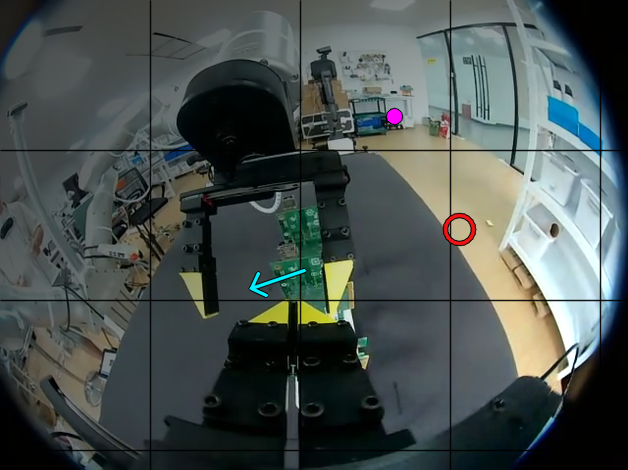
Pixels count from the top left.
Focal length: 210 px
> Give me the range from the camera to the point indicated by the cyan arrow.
The point indicated by the cyan arrow has a depth from the camera of 34.4 cm.
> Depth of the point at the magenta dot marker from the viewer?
In this image, the depth of the point at the magenta dot marker is roughly 334.6 cm.
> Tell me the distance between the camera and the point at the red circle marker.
The distance between the lens and the point at the red circle marker is 123.2 cm.
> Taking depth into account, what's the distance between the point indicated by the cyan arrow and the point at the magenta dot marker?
As the crow flies, the point indicated by the cyan arrow to the point at the magenta dot marker is 422.9 cm.
